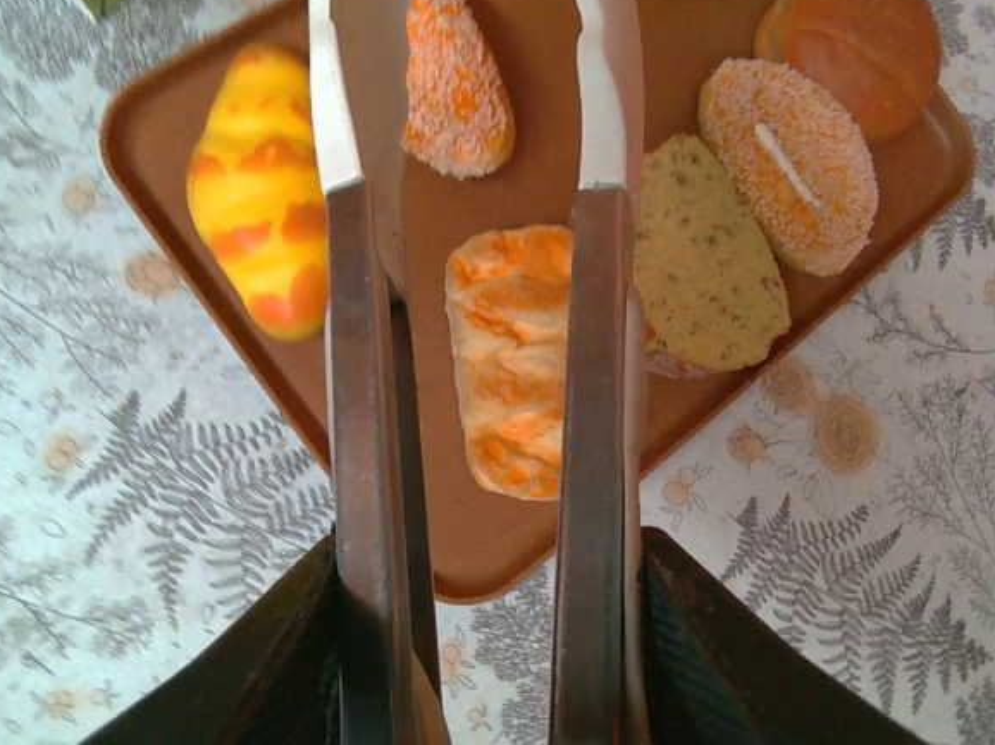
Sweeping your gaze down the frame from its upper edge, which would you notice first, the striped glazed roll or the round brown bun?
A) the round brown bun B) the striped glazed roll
A)
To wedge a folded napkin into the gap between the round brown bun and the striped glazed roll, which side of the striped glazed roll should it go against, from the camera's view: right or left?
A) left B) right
B)
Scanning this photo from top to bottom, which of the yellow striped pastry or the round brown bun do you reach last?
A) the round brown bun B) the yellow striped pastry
B)
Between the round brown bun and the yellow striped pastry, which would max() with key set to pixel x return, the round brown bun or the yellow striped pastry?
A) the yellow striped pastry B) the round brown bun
B)
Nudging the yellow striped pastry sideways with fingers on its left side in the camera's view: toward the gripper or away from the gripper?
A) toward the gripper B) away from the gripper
A)
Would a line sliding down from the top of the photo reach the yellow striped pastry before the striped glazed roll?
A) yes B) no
A)
